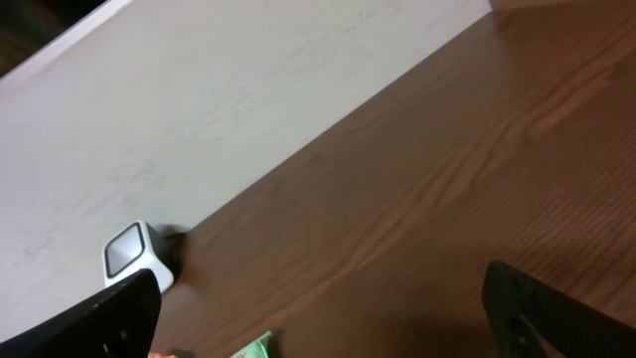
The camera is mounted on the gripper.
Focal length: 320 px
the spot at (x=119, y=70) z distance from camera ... 20.0 inches
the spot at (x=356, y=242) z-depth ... 13.8 inches
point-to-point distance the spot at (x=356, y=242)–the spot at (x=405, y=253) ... 2.5 inches
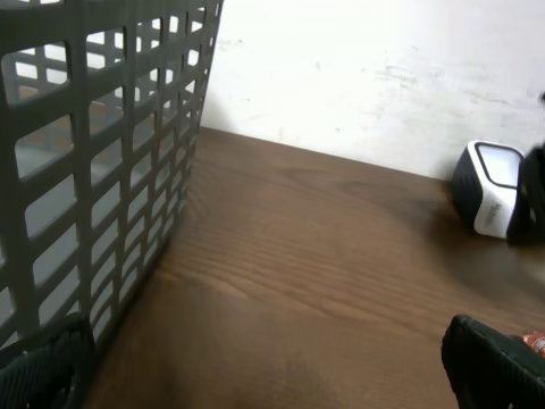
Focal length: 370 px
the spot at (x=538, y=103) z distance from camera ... 20.9 inches
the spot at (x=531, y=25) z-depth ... 19.0 inches
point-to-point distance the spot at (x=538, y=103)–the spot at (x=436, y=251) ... 11.4 inches
